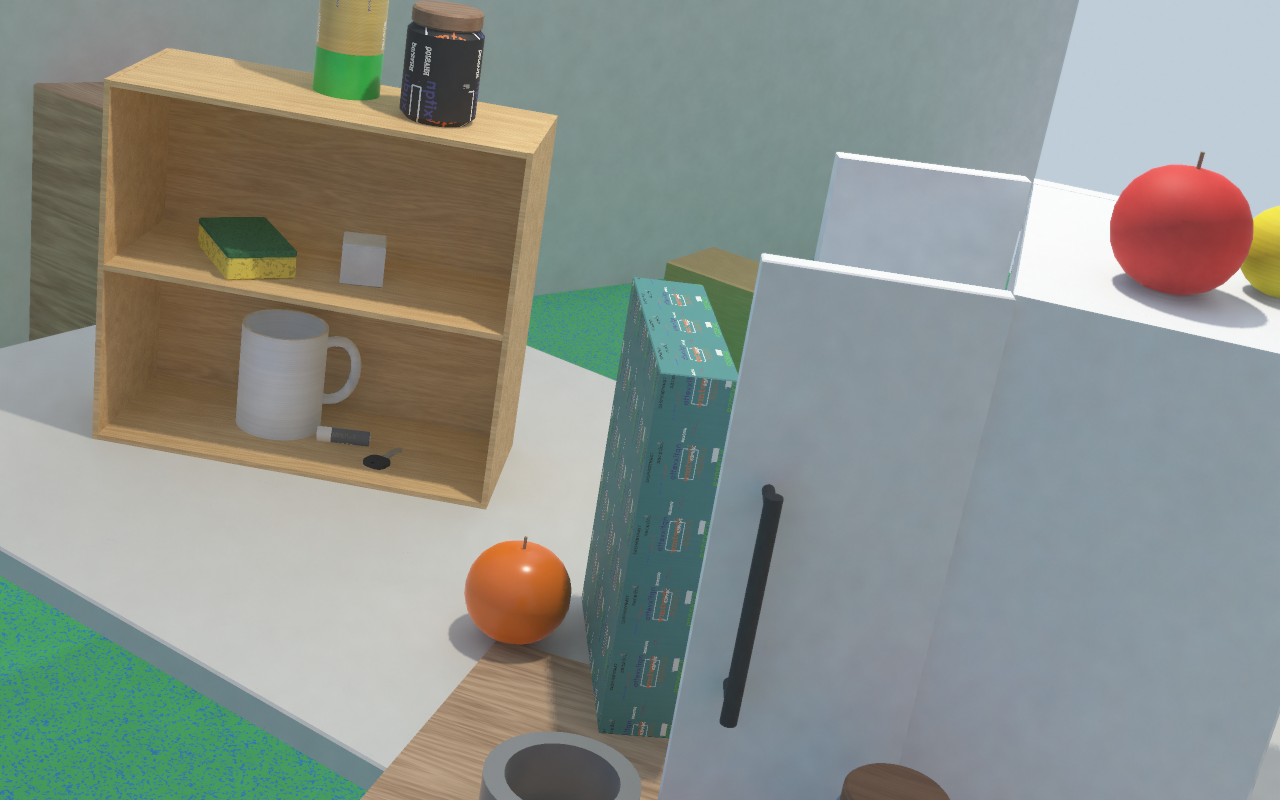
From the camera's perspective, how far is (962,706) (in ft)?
3.45

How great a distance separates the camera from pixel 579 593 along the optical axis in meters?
1.42

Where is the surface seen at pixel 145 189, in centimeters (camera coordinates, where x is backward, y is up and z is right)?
(-155.4, 19.5, -45.8)

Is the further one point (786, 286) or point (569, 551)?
point (569, 551)

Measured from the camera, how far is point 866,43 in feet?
17.55

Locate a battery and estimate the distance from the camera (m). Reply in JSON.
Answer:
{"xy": [343, 436], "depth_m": 1.598}

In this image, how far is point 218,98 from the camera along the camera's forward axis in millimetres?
1419

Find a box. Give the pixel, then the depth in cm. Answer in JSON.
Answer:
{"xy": [655, 503], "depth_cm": 115.5}

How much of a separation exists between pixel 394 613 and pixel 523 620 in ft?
0.40

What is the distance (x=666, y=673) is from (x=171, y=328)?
0.71 m

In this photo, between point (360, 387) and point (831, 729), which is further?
point (360, 387)

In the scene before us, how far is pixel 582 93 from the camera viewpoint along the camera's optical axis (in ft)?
15.22

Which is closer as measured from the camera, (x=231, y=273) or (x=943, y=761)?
(x=943, y=761)

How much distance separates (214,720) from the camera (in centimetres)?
268.4

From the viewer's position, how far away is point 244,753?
8.584ft

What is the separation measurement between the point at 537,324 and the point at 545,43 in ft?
2.48

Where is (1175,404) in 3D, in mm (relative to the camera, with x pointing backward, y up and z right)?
(-953, -3, 304)

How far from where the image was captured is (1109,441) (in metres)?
0.97

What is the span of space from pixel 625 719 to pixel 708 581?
0.788 ft
